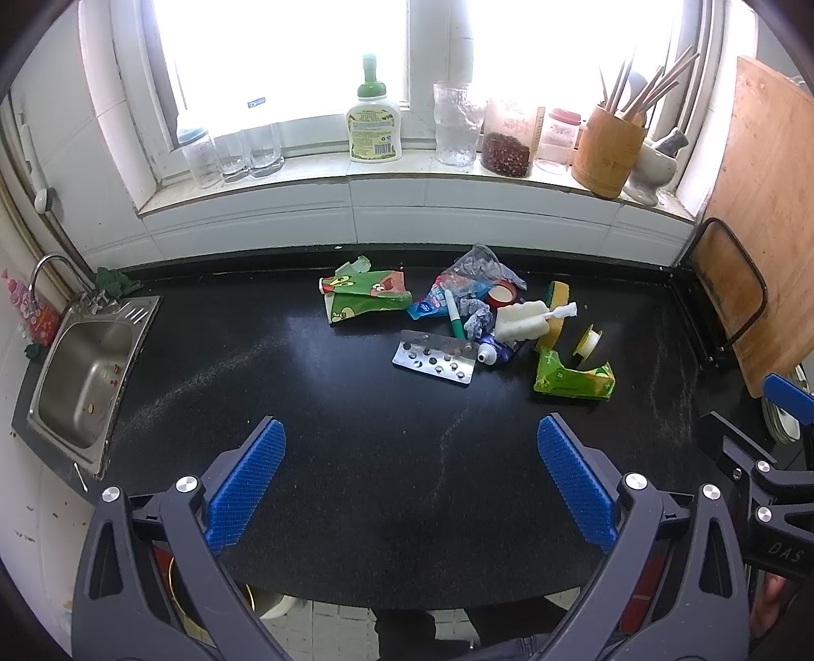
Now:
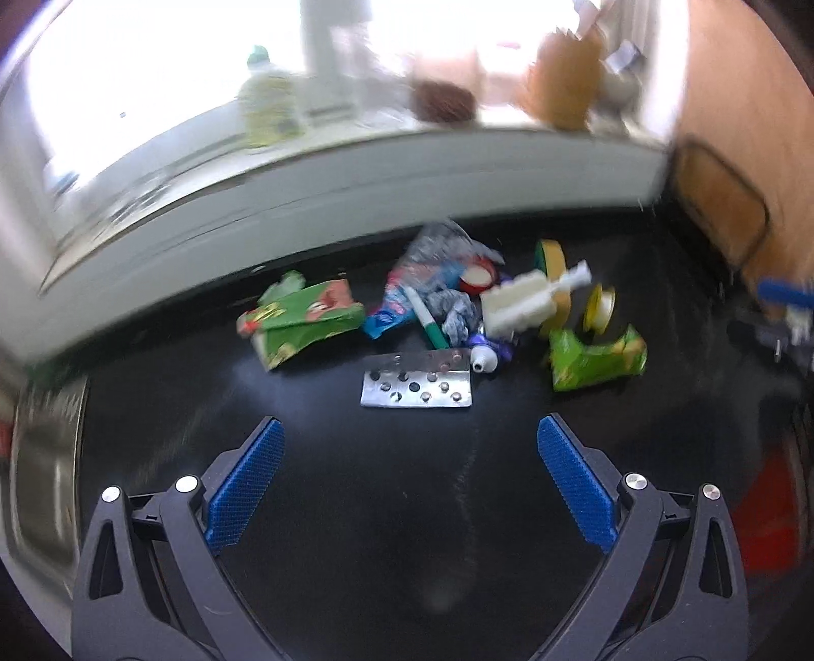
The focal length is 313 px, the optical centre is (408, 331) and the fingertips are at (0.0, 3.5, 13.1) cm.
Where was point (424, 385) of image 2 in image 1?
[440, 361]
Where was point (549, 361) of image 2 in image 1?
[536, 369]
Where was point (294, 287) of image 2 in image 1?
[364, 268]
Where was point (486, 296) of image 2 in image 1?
[502, 309]
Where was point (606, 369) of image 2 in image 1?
[577, 387]
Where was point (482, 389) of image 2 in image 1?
[481, 375]
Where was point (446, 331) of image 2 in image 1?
[466, 327]
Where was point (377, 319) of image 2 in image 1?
[419, 306]
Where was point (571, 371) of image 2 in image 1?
[548, 379]
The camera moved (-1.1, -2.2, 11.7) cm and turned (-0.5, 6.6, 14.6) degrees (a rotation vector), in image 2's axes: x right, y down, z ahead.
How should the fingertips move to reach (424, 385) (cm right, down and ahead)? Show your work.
In image 1: (440, 361)
Lens distortion: small
Without the rotation = (440, 361) rotated by (0.5, -6.6, -14.6) degrees = (410, 354)
Parallax in y = 354 - 385 = -31 px
Pixels from centre = 354 - 331 = 23 px
Depth = (focal length * move down - pixels from centre * move ahead) / parallax = (313 * (-2.2) - 23 * 11.7) / (-31) = (-688.6 - 269.1) / (-31) = -957.7 / (-31) = 30.9 cm
Right of the camera = (x - centre x) * depth / focal length = (424 - 408) * 30.9 / 313 = 1.6 cm
Down from the camera = (y - centre y) * depth / focal length = (385 - 331) * 30.9 / 313 = 5.3 cm
Offset = (right, down, depth) - fingertips = (1.6, 5.3, 30.9) - (0.0, 3.5, 13.1) = (1.6, 1.8, 17.8) cm
Between the fingers? no
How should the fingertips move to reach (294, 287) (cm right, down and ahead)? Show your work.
In image 1: (364, 268)
Lens distortion: too large to triangulate
Estimated depth ≈ 34.0 cm
Right of the camera ≈ -13.0 cm
Down from the camera ≈ -5.0 cm
Offset = (right, down, depth) - fingertips = (-13.0, -5.0, 34.0) - (0.0, 3.5, 13.1) = (-13.0, -8.5, 20.9) cm
Between the fingers? no
